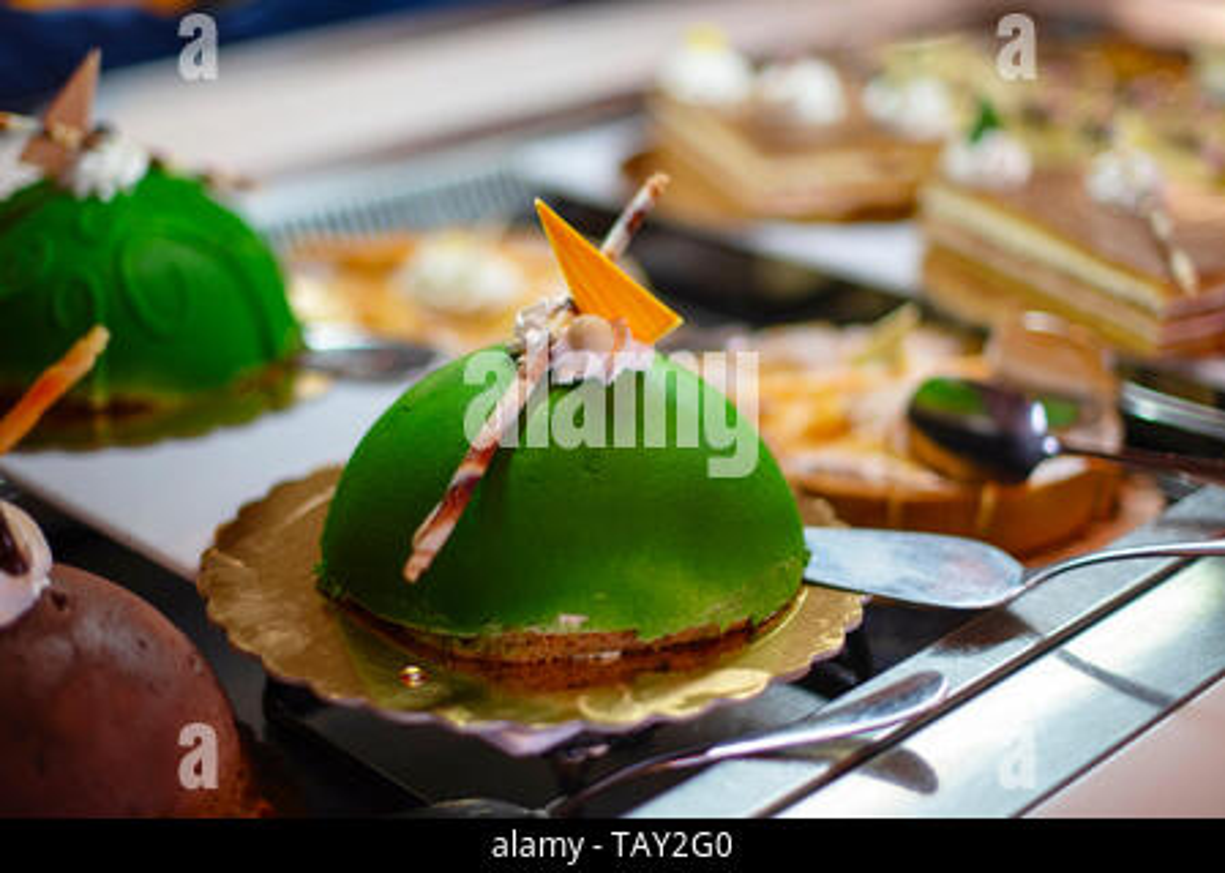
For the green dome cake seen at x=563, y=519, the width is 17.1 centimeters.
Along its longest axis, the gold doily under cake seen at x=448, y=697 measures 23.0 centimeters.
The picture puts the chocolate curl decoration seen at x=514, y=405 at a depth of 85.6 centimeters.
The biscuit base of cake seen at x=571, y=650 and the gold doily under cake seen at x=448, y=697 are 5.1 centimeters apart.
